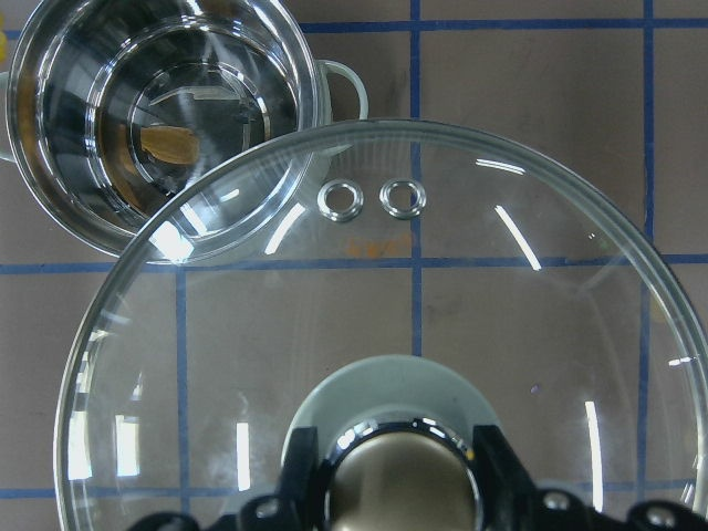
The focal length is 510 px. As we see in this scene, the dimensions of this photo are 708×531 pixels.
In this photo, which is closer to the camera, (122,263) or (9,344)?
(122,263)

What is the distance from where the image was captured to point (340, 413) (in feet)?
0.49

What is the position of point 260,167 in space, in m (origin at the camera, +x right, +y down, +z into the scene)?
(-0.041, -0.039, 0.210)

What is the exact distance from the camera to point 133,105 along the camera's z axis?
46.6 cm

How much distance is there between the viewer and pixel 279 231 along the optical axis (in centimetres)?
23.2

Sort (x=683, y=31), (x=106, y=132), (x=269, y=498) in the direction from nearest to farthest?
(x=269, y=498) < (x=106, y=132) < (x=683, y=31)

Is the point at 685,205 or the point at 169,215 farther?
the point at 685,205

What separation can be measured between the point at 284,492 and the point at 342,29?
489 millimetres

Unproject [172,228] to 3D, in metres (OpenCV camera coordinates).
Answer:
(-0.079, -0.014, 0.213)

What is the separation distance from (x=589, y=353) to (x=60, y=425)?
0.45 m

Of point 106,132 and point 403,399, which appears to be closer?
point 403,399

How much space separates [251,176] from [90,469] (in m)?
0.14

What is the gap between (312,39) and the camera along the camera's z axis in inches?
20.19

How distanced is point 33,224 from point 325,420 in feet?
1.65

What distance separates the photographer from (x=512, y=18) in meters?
0.51

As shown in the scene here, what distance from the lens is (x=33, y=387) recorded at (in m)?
0.53

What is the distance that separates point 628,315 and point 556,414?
0.388ft

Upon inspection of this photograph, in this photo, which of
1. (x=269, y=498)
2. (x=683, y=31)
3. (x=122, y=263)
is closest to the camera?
(x=269, y=498)

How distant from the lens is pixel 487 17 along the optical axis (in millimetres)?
511

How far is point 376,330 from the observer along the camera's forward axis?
1.699 feet

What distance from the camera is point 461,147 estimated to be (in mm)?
210

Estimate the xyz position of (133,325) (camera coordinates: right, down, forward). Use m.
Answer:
(-0.096, 0.027, 0.216)

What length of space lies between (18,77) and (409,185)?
342mm
